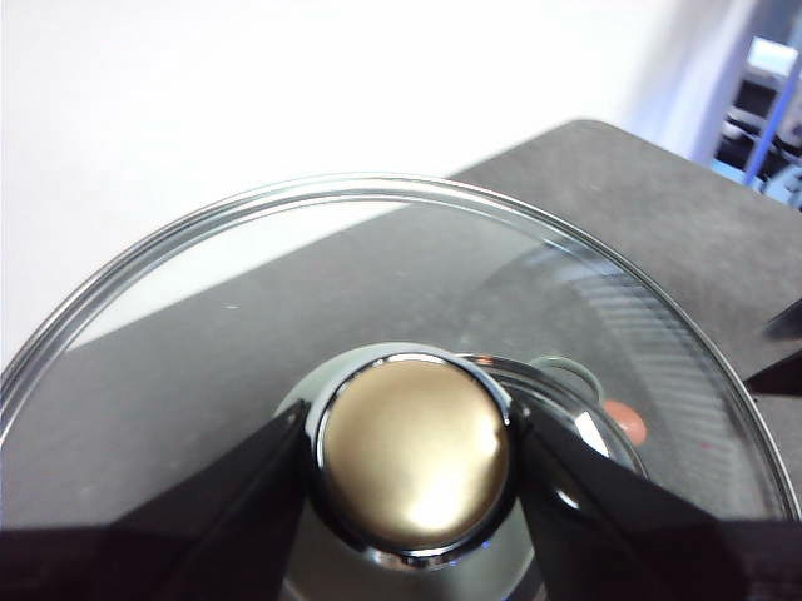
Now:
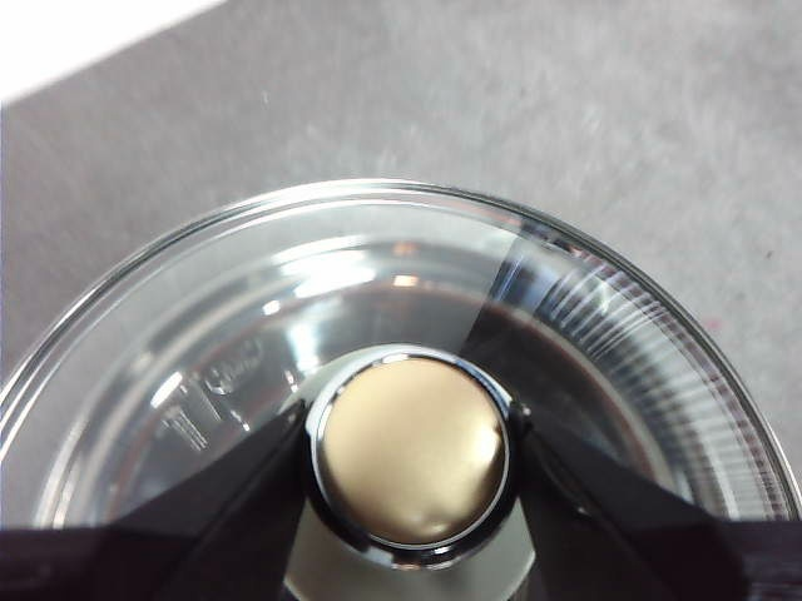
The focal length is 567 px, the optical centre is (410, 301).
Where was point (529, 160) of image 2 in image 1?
[576, 324]
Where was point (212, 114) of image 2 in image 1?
[367, 284]
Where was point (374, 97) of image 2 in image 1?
[471, 277]
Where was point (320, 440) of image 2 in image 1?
moved
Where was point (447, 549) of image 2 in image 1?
moved
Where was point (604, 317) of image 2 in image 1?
[588, 399]
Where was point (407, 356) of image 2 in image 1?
moved
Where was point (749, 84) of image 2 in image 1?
[749, 280]
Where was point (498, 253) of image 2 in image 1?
[533, 363]
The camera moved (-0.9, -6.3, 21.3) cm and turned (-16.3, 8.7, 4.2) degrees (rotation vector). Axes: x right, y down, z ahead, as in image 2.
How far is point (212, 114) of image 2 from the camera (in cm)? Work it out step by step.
In image 1: (367, 284)
Lens distortion: small
Corrected for the turn = (367, 284) rotated by (16.3, -8.7, -4.2) degrees = (266, 121)
Disparity in x = 266 − 212 = 54 px
Pixels from centre = 266 − 410 = -144 px
Depth = (focal length × move right − pixels from centre × move ahead) ÷ disparity = (567 × (-0.9) − (-144) × 21.3) ÷ 54 = (-510.3 − (-3067.2)) ÷ 54 = 2556.9 ÷ 54 = 47.4 cm
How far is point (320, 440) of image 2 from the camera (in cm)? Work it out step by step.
In image 1: it moved, so can't triangulate
Depth ≈ 11.3 cm
